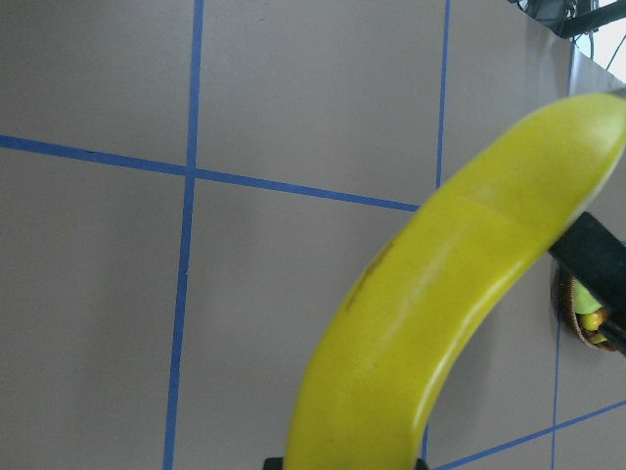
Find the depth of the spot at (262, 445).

51.8cm

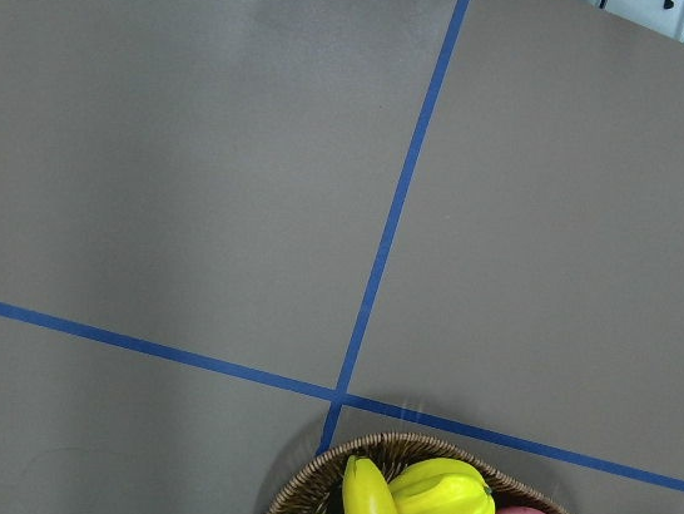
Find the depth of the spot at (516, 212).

52.0cm

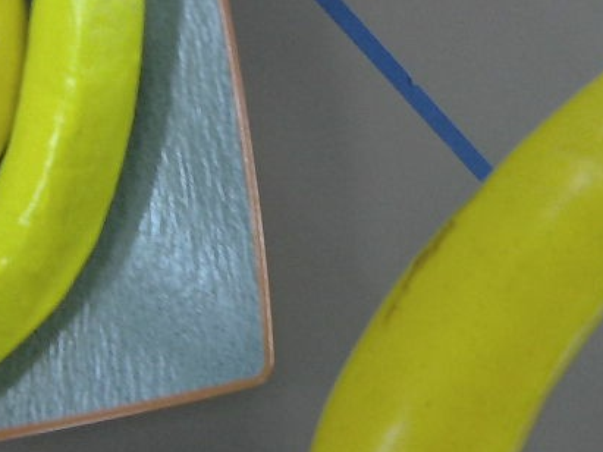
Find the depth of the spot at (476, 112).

34.9cm

